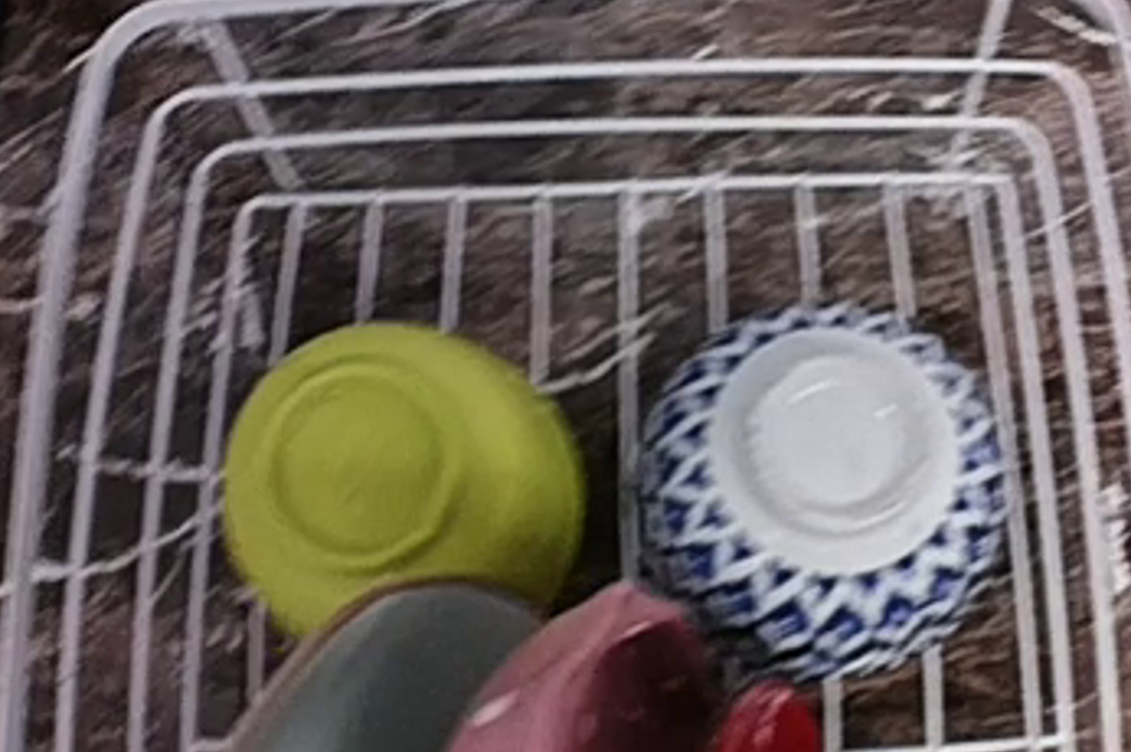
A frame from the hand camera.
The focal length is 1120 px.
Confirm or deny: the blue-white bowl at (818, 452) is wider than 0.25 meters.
No.
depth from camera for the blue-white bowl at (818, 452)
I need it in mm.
289 millimeters.
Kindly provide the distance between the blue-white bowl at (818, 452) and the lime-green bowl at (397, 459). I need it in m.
0.113 meters.
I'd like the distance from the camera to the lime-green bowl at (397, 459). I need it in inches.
11.5 inches.
